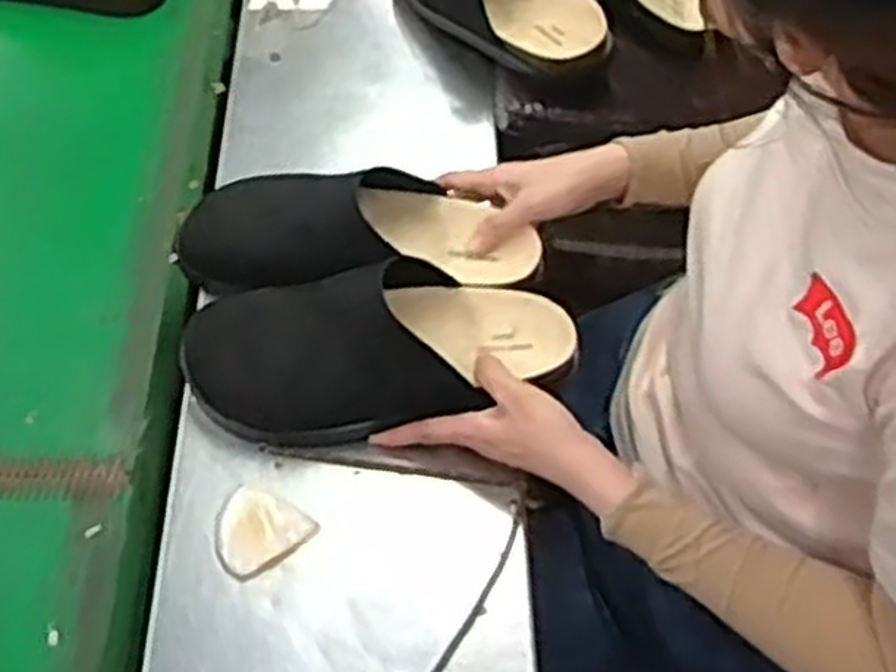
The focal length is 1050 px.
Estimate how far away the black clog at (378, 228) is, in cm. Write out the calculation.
Edge pixels: (174, 247), (540, 237)
Physical size ≈ 28.6 cm
Size in pixels = √((540 - 174)² + (247 - 237)²) = 366 px
Distance from the camera = focal length · physical size / size in pixels = 1050 · 28.6 / 366 = 82.0 cm
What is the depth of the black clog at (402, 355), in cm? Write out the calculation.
Edge pixels: (190, 392), (564, 311)
Physical size ≈ 27.7 cm
Size in pixels = √((564 - 190)² + (392 - 311)²) = 383 px
Distance from the camera = focal length · physical size / size in pixels = 1050 · 27.7 / 383 = 75.9 cm
